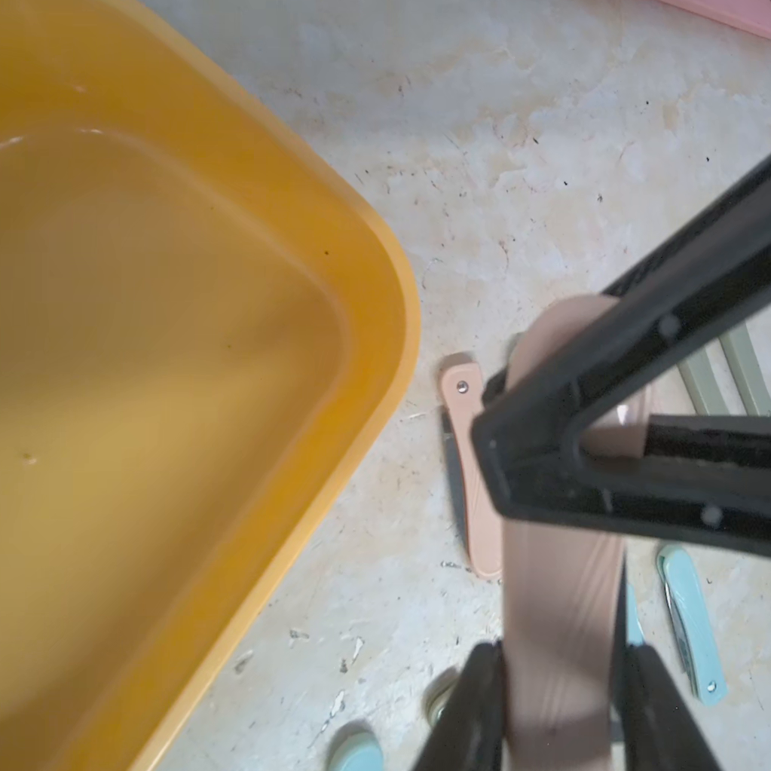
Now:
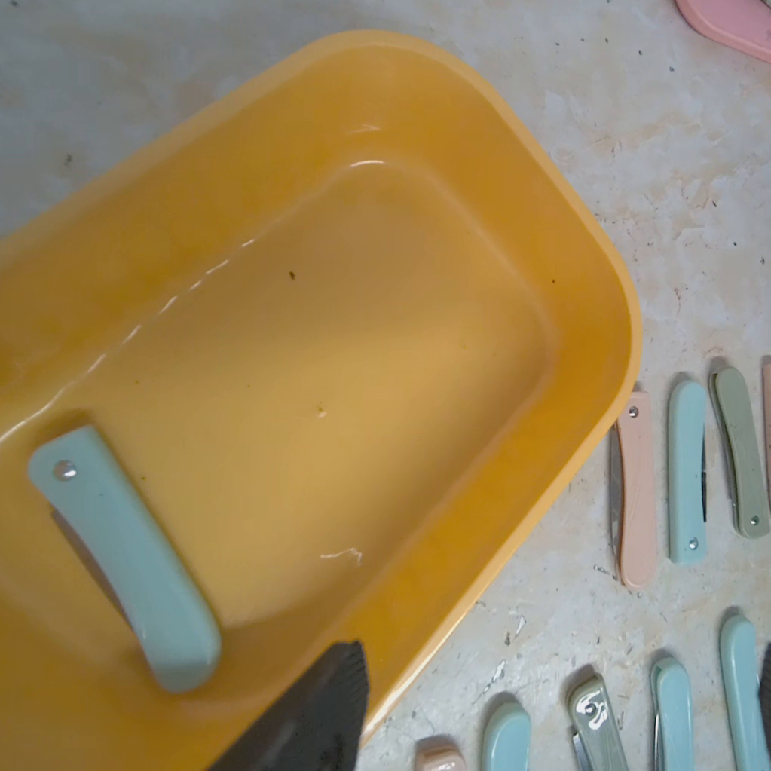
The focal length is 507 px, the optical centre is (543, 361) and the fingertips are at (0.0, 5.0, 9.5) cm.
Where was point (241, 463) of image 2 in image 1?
out of view
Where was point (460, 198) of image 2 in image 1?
[191, 166]
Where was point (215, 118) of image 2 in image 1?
out of view
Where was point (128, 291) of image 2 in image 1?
out of view
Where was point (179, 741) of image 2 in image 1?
out of view
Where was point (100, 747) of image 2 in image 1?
out of view
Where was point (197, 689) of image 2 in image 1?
out of view
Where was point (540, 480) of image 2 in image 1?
[310, 492]
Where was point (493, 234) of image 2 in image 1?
[245, 206]
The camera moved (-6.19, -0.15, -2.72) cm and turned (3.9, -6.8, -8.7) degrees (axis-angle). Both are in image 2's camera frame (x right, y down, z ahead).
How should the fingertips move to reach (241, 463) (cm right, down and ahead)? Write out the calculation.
Match in image 1: out of view, so can't triangulate
Depth ≈ 20.3 cm
Right of the camera ≈ -12.1 cm
Down from the camera ≈ 3.8 cm
Offset = (right, down, depth) - fingertips = (-12.1, 3.8, 20.3) - (0.0, 5.0, 9.5) = (-12.1, -1.2, 10.8) cm
If I closed now, would that point be between the fingertips? no
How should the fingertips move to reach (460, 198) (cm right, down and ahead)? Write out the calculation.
Match in image 1: (191, 166)
Lens distortion: small
With the camera's turn undone = (191, 166) rotated by (-3.9, 6.8, 8.7) degrees = (308, 174)
Shift in x = 308 - 460 = -152 px
Pixels from centre = 308 - 543 = -235 px
Depth = (focal length * move right - pixels from centre * move ahead) / shift = (507 * (-6.19) - (-235) * (-2.72)) / (-152) = (-3138.33 - 639.2) / (-152) = -3777.53 / (-152) = 24.9 cm
Right of the camera ≈ -4.0 cm
Down from the camera ≈ -7.5 cm
Offset = (right, down, depth) - fingertips = (-4.0, -7.5, 24.9) - (0.0, 5.0, 9.5) = (-4.0, -12.5, 15.4) cm
If I closed now, would that point be between the fingertips? no
